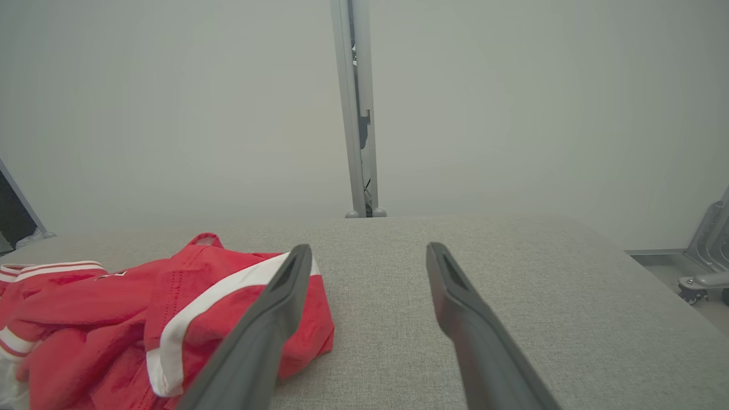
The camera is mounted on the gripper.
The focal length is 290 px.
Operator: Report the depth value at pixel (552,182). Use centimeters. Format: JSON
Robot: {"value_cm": 73.9}
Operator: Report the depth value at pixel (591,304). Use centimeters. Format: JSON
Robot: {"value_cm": 28.2}
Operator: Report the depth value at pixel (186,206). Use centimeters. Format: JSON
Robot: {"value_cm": 79.9}
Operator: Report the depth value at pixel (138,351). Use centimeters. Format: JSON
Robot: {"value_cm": 18.8}
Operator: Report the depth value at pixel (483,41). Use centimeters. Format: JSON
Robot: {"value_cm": 63.0}
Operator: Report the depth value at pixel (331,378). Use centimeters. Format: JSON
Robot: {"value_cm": 22.1}
